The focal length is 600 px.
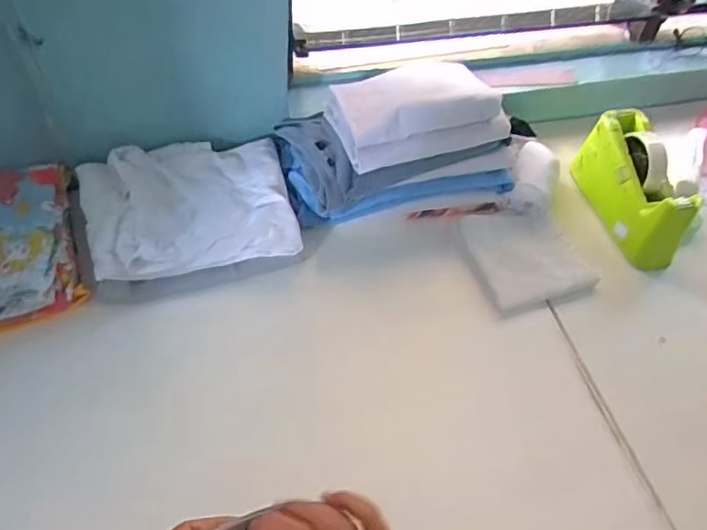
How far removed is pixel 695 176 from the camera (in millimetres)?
870

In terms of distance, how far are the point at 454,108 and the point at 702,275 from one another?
455 millimetres

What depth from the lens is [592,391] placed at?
2.173ft

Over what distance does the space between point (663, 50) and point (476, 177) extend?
484 mm

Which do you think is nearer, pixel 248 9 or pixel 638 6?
pixel 248 9

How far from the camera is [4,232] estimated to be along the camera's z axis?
0.678 meters

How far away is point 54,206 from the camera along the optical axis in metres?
0.724

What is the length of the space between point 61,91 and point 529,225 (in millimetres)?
591

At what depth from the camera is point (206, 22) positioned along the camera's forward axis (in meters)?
0.704

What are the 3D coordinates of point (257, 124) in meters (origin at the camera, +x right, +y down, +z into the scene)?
(-0.126, -0.185, 0.787)

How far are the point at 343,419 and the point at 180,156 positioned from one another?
417 millimetres

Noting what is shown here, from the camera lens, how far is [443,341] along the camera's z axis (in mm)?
809

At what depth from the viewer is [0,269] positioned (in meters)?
0.641

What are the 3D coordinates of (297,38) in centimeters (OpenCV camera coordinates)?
(-7.7, -31.0, 81.7)

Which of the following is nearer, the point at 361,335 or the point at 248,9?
the point at 248,9

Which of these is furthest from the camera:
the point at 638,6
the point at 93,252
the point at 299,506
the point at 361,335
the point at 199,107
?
the point at 638,6

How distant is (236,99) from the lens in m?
0.765

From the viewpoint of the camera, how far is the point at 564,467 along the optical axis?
0.671m

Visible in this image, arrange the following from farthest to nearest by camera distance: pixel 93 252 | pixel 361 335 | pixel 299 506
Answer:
pixel 361 335 > pixel 93 252 > pixel 299 506

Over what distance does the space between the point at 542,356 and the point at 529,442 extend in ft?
0.337

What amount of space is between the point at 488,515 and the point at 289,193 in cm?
46.3

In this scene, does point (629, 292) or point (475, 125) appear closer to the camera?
point (475, 125)

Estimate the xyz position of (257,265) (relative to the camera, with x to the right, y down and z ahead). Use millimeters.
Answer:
(-116, 1, 727)
